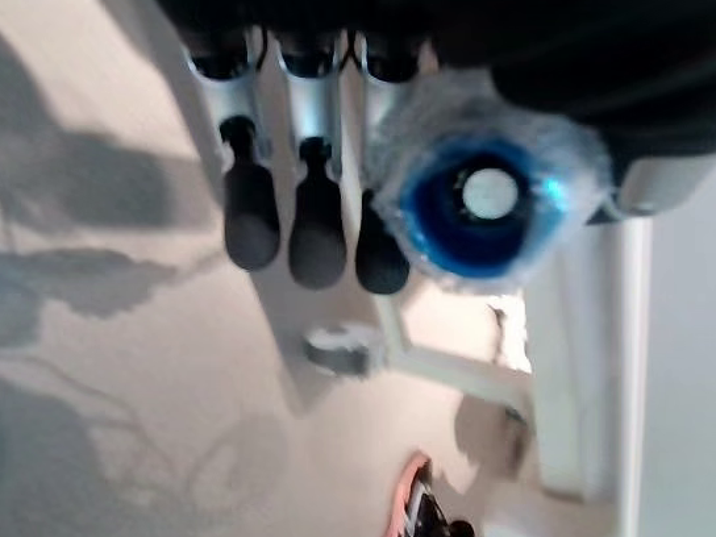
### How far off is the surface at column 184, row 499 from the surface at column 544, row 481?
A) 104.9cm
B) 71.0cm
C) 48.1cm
C

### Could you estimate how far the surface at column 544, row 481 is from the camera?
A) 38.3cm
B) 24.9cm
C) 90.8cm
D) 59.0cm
A

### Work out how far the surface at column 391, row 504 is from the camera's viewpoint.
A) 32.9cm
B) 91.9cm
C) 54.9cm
B

